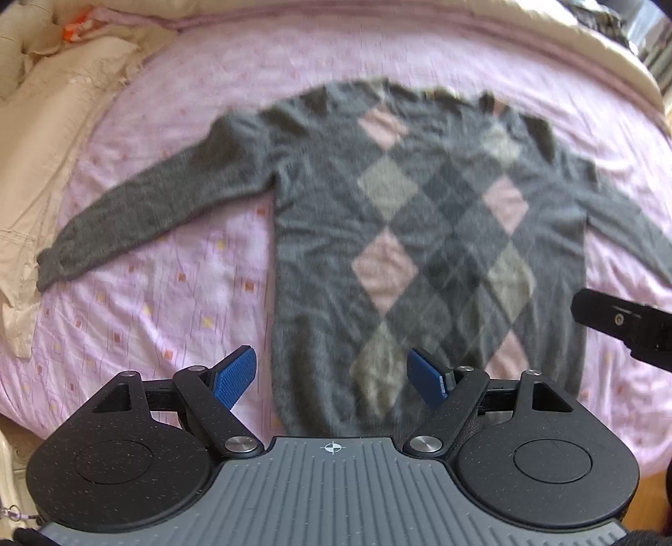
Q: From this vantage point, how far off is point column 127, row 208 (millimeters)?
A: ~336 mm
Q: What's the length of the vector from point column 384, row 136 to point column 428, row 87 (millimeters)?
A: ~147 mm
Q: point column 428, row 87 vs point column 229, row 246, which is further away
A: point column 428, row 87
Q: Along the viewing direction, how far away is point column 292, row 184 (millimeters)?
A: ~336 mm
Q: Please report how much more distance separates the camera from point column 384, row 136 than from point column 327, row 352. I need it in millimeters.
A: ~73 mm
